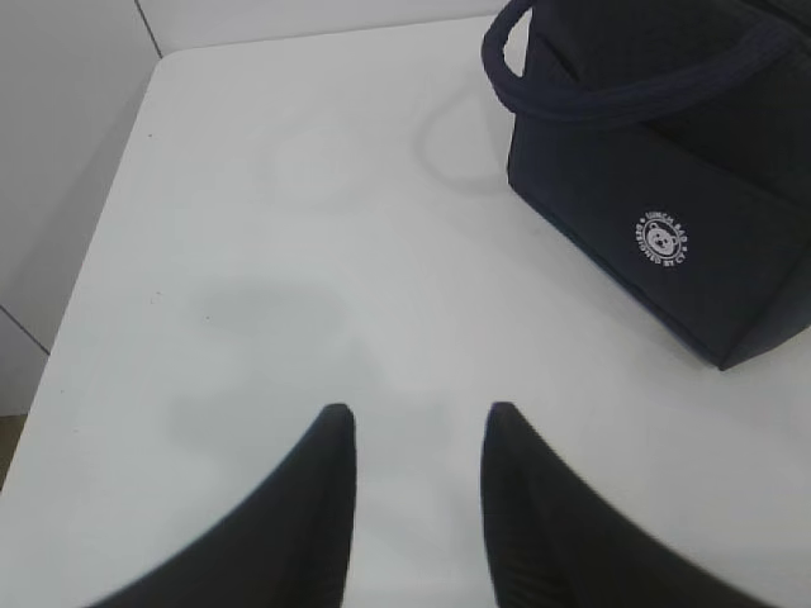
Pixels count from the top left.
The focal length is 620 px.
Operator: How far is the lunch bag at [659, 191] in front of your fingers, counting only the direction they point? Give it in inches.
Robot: 9.5in
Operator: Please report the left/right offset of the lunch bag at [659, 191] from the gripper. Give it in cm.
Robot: 13.4cm to the right
